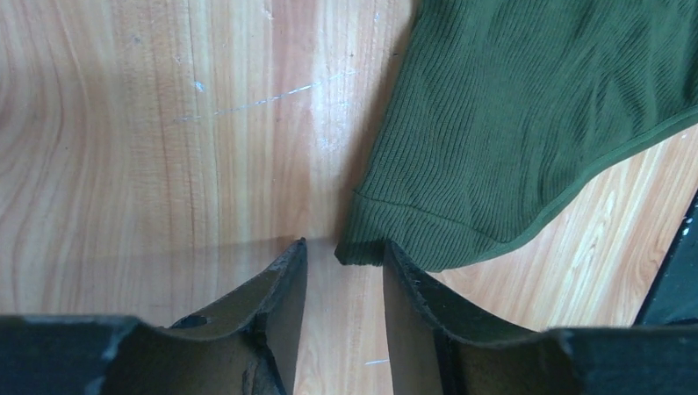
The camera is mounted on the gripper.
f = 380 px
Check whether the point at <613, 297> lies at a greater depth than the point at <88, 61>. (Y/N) Y
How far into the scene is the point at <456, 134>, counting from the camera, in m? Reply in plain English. The point at <456, 134> sits about 0.148 m away.
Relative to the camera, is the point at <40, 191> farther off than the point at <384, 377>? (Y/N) N
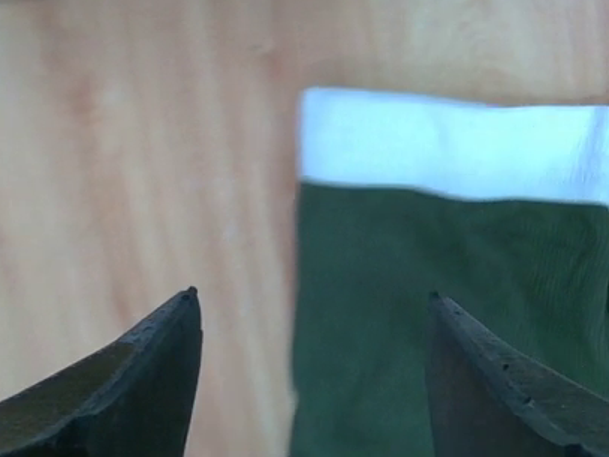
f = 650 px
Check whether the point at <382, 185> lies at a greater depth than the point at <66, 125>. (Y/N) N
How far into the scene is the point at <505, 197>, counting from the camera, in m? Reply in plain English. The point at <505, 197> sits about 0.248 m away.
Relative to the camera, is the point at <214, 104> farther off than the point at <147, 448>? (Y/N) Y
